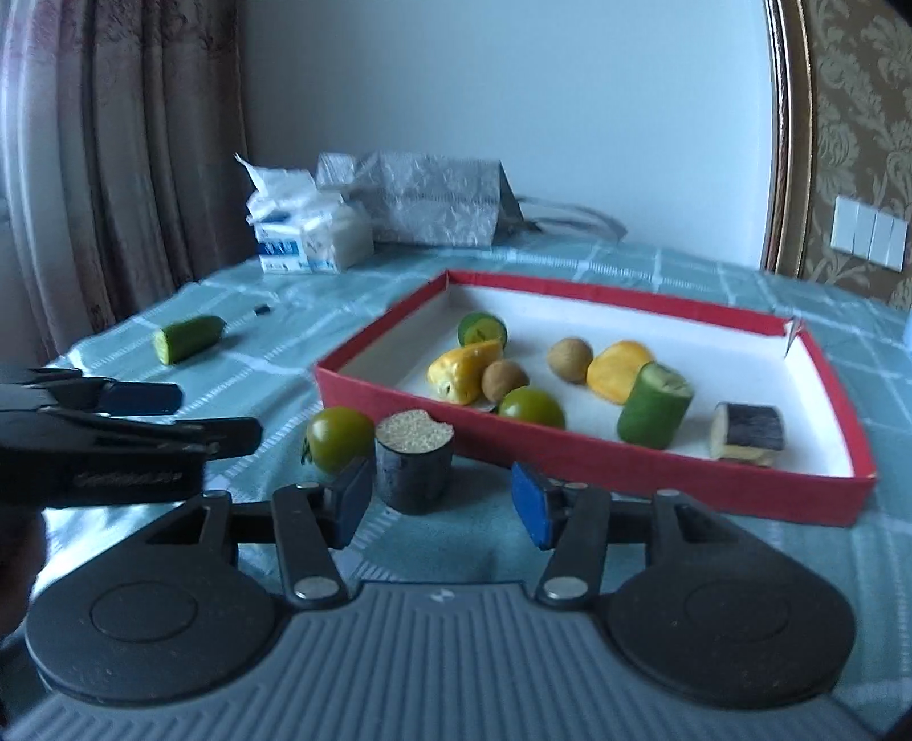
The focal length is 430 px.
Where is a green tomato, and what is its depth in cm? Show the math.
Pixel: (338, 438)
Endpoints: (308, 454), (368, 418)
Size in the image = √((368 − 308)² + (454 − 418)²) = 70 px
Real size ≈ 3.5 cm
Distance = focal length × real size / size in the image = 430 × 3.5 / 70 = 21.5 cm
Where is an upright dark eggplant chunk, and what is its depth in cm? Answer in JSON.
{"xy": [414, 464], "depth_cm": 17.3}
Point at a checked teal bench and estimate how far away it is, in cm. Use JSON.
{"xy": [228, 370], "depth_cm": 31.1}
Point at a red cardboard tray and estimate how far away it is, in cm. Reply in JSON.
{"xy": [627, 464], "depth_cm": 16.7}
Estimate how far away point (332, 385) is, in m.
0.231
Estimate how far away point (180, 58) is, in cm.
67.5
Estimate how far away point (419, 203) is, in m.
0.558
